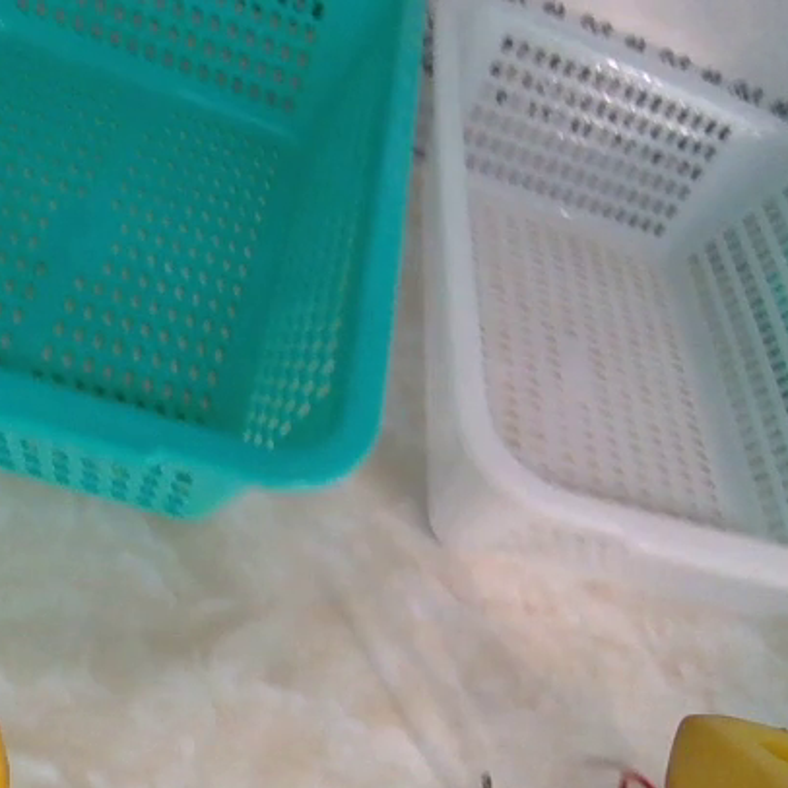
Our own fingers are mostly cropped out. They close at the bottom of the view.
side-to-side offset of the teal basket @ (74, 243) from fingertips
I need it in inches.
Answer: 5.0 inches left.
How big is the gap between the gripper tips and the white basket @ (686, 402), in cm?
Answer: 43.4 centimetres.
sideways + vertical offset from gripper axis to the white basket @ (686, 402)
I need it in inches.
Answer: 8.4 inches right, 3.7 inches down.
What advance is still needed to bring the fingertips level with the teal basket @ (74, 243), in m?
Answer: 0.310 metres.
